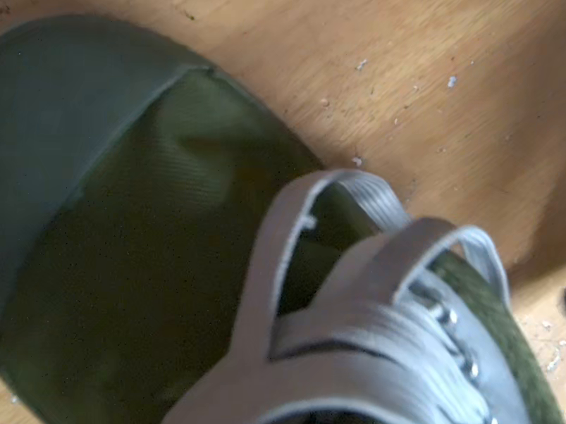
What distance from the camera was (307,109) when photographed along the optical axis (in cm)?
16.8

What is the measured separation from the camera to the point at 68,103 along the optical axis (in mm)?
129

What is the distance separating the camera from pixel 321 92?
0.550 ft

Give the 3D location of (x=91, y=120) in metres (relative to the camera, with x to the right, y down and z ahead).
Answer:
(-0.050, -0.023, 0.130)

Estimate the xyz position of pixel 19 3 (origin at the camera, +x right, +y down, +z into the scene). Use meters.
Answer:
(-0.080, -0.060, 0.149)

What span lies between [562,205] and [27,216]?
0.638 feet

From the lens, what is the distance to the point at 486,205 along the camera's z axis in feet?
0.61

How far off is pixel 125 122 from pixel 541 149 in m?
0.16

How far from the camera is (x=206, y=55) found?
160 mm

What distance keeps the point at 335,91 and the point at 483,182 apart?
0.07 meters

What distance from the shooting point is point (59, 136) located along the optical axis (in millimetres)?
130

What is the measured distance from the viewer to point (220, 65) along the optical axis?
16.1 cm

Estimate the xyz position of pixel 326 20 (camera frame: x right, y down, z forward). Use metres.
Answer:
(0.016, -0.064, 0.164)

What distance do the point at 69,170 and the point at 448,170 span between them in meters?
0.13

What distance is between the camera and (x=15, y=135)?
0.426 ft

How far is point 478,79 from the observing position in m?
0.18

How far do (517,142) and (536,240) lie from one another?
1.58 inches
